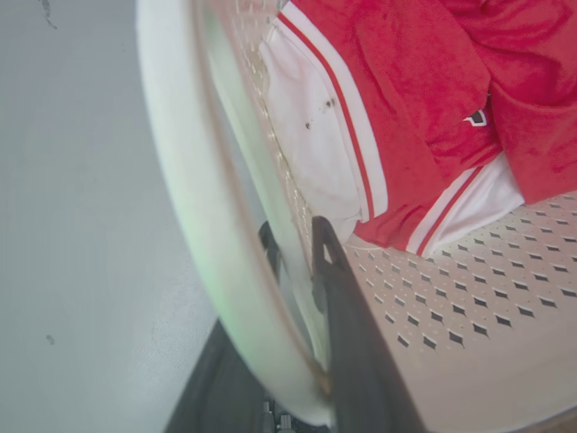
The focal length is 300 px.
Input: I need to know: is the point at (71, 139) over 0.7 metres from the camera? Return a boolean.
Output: false
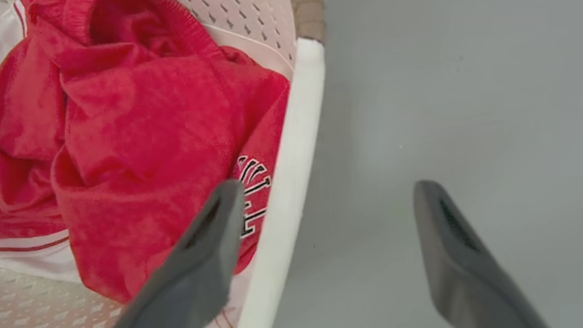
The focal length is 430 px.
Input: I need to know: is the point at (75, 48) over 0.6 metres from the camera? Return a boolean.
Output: false
